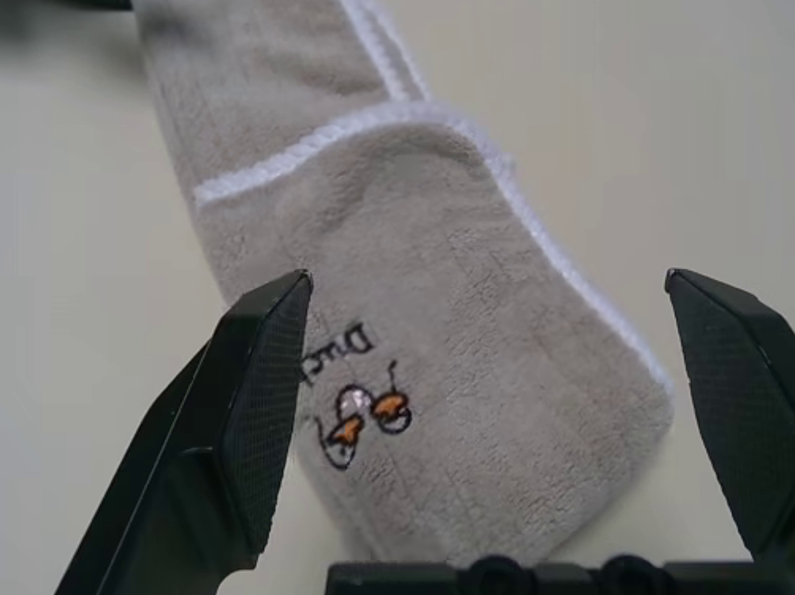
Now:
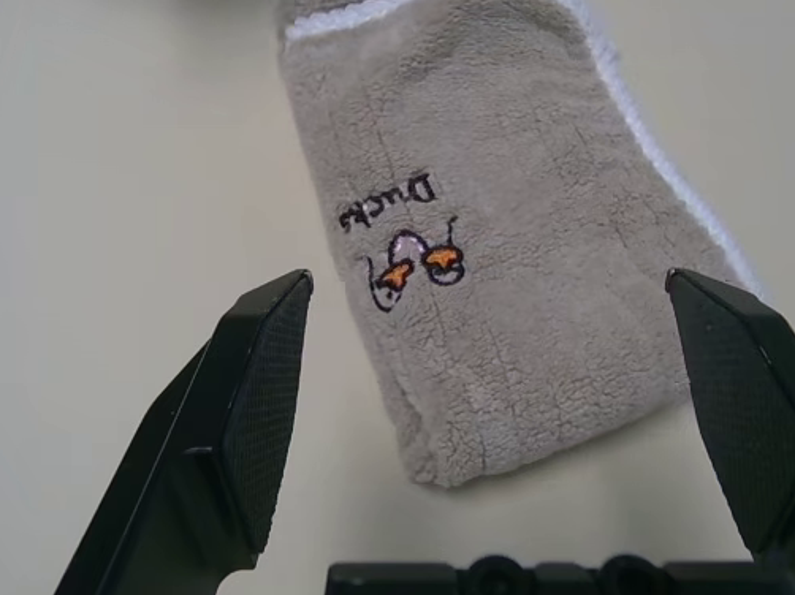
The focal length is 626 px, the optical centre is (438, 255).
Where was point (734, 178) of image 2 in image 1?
[603, 246]
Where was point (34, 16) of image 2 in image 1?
out of view
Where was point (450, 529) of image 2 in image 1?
out of view
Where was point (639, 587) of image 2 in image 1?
on the gripper
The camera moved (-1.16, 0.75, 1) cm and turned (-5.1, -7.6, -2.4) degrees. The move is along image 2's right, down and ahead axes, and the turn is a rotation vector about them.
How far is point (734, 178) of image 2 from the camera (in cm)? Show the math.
In image 1: (603, 246)
Lens distortion: small
Without the rotation = (603, 246) rotated by (5.1, 7.6, 2.4) degrees = (698, 197)
Shift in x = 698 - 734 = -36 px
Pixels from centre = 698 - 438 = 260 px
Depth = (focal length · move right - pixels from centre · move ahead) / shift = (626 · (-1.16) - 260 · 1) / (-36) = (-726.16 - 260) / (-36) = -986.16 / (-36) = 27.4 cm
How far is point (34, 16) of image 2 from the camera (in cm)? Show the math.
In image 1: out of view, so can't triangulate
Depth ≈ 26.0 cm
